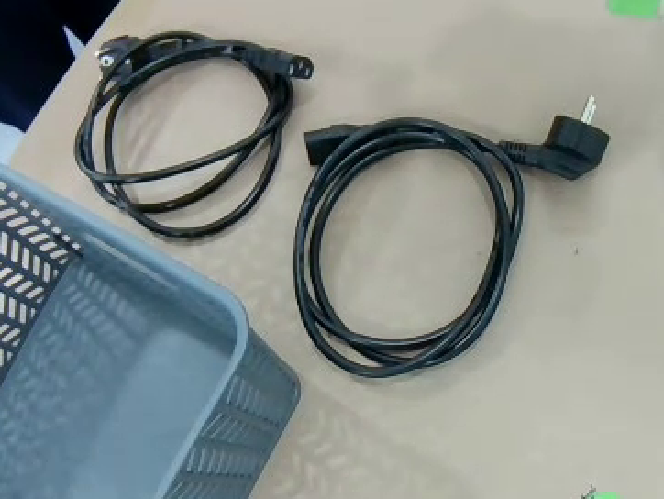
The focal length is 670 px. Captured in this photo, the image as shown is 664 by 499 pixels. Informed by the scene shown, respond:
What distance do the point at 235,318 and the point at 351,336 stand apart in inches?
4.84

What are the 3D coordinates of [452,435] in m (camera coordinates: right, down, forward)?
(0.068, 0.106, 0.366)

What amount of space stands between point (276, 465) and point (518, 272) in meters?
0.187

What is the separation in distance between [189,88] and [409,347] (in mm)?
263

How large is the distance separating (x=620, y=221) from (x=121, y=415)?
0.343m

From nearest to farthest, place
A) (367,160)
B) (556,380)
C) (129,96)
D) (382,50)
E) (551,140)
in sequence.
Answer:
1. (556,380)
2. (551,140)
3. (367,160)
4. (382,50)
5. (129,96)

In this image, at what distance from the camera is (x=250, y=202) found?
442 millimetres

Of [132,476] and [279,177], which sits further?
[279,177]

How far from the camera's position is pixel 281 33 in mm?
495

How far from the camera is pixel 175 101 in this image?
0.494 m

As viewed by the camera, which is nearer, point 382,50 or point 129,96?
point 382,50

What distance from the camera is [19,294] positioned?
1.404 ft

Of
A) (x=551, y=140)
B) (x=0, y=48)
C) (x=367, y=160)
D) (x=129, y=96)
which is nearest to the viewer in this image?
(x=551, y=140)

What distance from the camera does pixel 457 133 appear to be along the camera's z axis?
1.351 ft

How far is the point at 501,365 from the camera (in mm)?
374

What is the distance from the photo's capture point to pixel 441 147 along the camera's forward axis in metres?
0.426

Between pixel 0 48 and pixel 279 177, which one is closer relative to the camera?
pixel 279 177

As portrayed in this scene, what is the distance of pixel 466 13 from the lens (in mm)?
468

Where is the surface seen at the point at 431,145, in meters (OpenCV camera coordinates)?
(0.064, -0.068, 0.428)

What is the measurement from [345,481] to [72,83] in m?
0.394

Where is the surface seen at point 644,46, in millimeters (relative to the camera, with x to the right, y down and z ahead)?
(221, -152, 429)

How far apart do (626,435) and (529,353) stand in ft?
0.248

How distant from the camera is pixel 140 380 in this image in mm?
417
